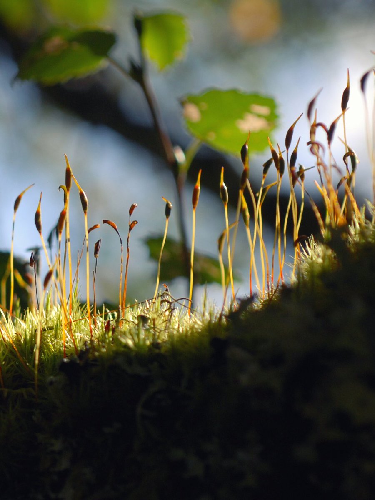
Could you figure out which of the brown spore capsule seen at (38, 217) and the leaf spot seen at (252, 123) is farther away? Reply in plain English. The leaf spot sits farther back.
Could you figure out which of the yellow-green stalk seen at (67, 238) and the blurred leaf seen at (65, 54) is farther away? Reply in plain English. The blurred leaf sits farther back.
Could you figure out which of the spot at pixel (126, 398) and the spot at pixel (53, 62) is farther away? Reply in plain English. The spot at pixel (53, 62) sits farther back.
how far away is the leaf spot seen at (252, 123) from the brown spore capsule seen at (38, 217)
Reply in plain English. roughly 62 millimeters
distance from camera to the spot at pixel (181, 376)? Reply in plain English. Roughly 66 millimeters.
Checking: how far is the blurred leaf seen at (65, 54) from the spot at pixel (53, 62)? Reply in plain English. Estimated: 3 millimeters.
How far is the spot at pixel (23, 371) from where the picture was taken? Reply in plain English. 75 millimeters or so.
